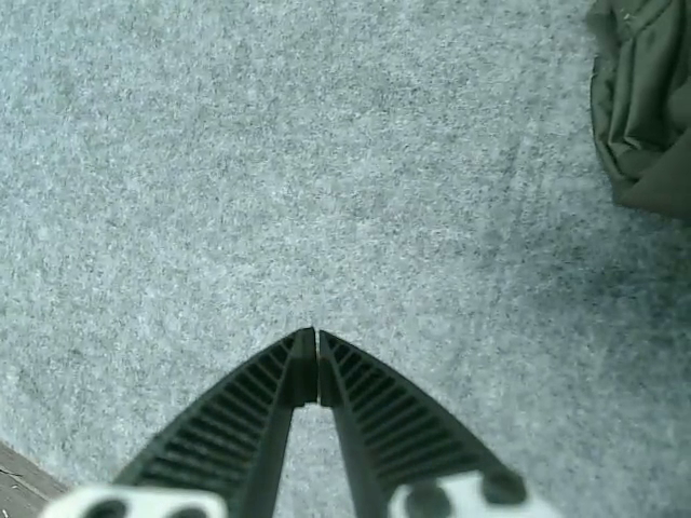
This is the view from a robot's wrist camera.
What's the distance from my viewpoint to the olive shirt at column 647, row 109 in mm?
181 mm
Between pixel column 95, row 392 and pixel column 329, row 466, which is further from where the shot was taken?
pixel column 95, row 392
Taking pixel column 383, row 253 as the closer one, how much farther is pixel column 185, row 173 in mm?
43 mm
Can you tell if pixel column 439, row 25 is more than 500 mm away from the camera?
no
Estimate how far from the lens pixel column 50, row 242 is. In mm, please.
307 mm
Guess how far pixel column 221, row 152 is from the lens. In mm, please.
265 mm
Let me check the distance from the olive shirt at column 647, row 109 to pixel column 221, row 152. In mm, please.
197 mm
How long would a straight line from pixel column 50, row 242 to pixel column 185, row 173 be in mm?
108 mm
